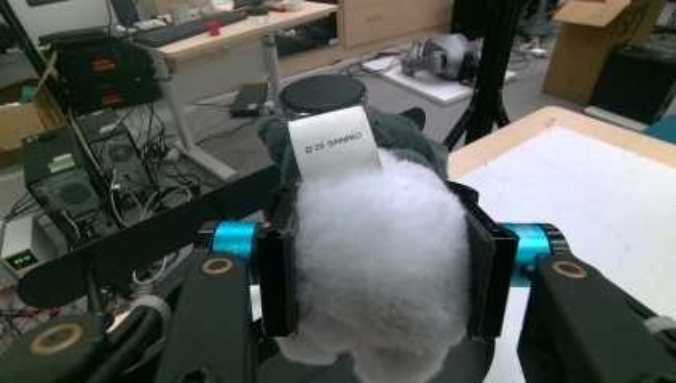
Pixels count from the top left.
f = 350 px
How far is the plush toy at pixel x=375, y=264 from the surface at x=217, y=350? [cm]
Roughly 3.9 centimetres.
Distance of the surface at x=69, y=138 from the lens? [cm]
Roughly 126.2 centimetres.
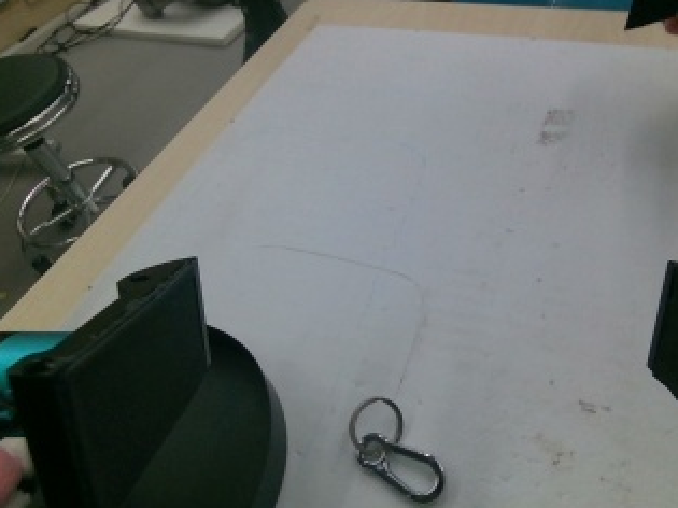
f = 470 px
How far is the small metal carabiner clip at pixel x=399, y=457 from the surface at x=491, y=175? [cm]
Roughly 22.0 centimetres.
Distance of the small metal carabiner clip at pixel x=399, y=457 from the lens? [cm]
Roughly 23.9 centimetres.
